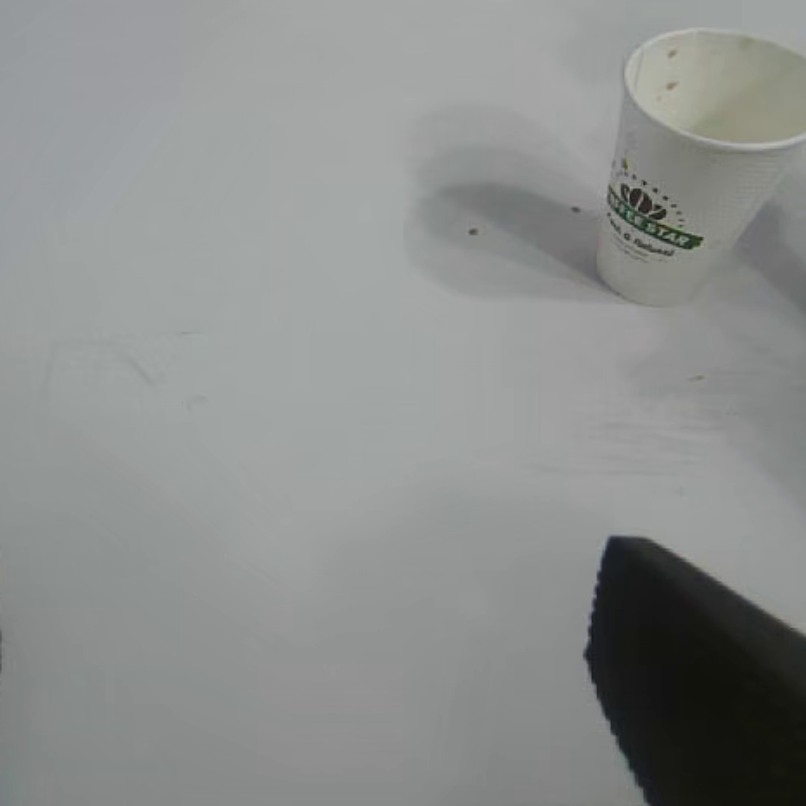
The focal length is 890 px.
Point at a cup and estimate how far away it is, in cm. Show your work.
Pixel: (720, 104)
Endpoints: (623, 107), (758, 210)
Apparent span = sqrt((758 - 623)^2 + (210 - 107)^2) = 170 px
Real span ≈ 7.7 cm
Distance = focal length * real span / apparent span = 890 * 7.7 / 170 = 40.3 cm
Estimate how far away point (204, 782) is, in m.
0.335
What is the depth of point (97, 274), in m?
0.487
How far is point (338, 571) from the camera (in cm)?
38.2
